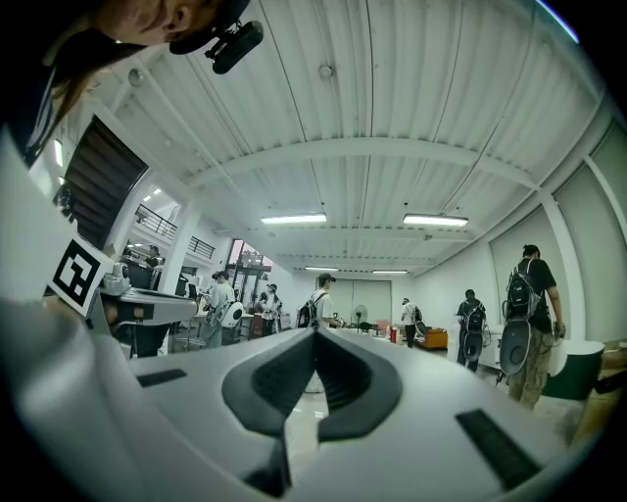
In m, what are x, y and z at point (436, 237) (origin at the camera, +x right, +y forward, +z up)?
(2.773, 2.826, 0.382)

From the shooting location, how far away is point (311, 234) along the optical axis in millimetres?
3535

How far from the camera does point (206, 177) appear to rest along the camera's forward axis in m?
1.82

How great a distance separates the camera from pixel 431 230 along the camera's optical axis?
2884 millimetres

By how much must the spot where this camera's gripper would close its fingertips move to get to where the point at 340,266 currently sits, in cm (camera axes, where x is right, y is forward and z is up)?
(90.2, 508.4, -36.6)

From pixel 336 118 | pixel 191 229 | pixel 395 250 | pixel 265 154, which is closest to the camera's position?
pixel 336 118

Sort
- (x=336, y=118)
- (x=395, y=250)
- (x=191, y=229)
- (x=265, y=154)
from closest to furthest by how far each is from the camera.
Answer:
(x=336, y=118) < (x=265, y=154) < (x=191, y=229) < (x=395, y=250)

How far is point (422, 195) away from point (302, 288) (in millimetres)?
5064

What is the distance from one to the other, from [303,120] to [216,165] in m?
1.29

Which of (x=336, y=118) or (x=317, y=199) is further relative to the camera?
(x=317, y=199)

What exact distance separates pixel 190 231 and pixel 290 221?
182.4 centimetres

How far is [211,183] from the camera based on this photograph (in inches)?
86.36

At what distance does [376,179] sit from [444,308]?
4.68 metres

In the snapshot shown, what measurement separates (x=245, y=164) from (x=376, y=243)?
3.56 metres

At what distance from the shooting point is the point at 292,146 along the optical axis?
1.55 metres

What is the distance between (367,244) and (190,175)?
433.5 centimetres

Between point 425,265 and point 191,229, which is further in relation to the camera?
point 425,265

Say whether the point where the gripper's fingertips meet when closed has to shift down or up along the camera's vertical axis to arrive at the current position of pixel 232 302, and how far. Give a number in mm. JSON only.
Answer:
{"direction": "down", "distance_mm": 739}

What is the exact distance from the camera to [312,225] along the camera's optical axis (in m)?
3.42

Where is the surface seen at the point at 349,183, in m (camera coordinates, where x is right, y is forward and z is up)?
(0.520, 2.108, 1.079)

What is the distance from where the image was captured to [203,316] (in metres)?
2.09

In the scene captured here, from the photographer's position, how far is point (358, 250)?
14.626 feet

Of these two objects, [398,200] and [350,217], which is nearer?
[398,200]

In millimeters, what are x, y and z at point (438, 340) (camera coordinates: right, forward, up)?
(3844, 3428, -2694)

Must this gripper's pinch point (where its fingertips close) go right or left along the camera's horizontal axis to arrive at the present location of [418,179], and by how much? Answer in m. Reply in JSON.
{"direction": "right", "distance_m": 1.528}

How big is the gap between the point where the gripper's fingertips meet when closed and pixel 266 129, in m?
2.04

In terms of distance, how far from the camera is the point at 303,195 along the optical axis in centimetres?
246.1
